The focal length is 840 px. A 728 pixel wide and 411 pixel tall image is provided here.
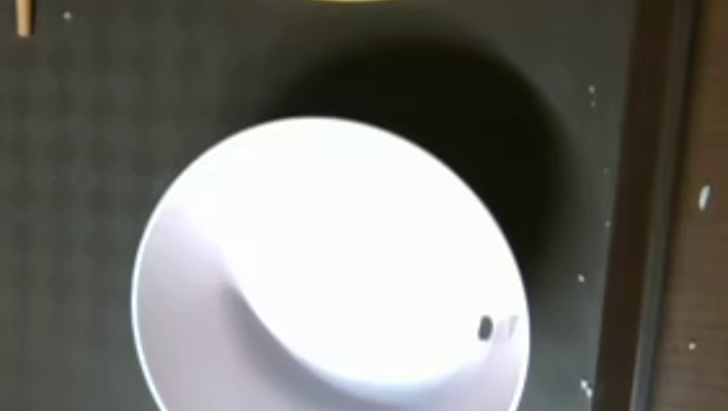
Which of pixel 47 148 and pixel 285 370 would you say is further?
pixel 47 148

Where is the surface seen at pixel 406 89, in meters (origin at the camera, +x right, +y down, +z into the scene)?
(0.013, -0.038, 0.276)

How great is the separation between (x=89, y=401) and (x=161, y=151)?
0.11m

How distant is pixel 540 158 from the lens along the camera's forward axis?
26.8cm

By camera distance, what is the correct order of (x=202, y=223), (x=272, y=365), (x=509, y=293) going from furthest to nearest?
(x=272, y=365), (x=202, y=223), (x=509, y=293)

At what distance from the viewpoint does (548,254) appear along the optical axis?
0.27 metres

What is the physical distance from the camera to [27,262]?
32.2 cm

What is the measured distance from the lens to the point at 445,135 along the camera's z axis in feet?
0.90

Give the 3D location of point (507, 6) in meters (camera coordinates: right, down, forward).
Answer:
(0.044, -0.061, 0.264)

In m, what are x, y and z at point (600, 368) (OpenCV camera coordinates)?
(0.073, 0.051, 0.271)

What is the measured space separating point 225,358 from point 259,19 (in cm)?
11.5

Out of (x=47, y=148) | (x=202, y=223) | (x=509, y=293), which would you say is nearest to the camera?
(x=509, y=293)

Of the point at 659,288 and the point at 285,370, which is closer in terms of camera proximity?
the point at 659,288

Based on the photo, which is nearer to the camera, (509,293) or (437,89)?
(509,293)

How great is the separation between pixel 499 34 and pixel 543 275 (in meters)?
0.08

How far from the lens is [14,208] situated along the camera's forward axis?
32.0 centimetres

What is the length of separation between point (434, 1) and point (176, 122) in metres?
0.10

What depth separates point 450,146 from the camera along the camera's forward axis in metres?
0.27

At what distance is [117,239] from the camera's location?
0.31 meters

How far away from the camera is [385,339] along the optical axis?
0.927 ft

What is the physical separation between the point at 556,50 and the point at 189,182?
0.12m

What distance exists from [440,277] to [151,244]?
0.304ft

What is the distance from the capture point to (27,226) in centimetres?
31.9
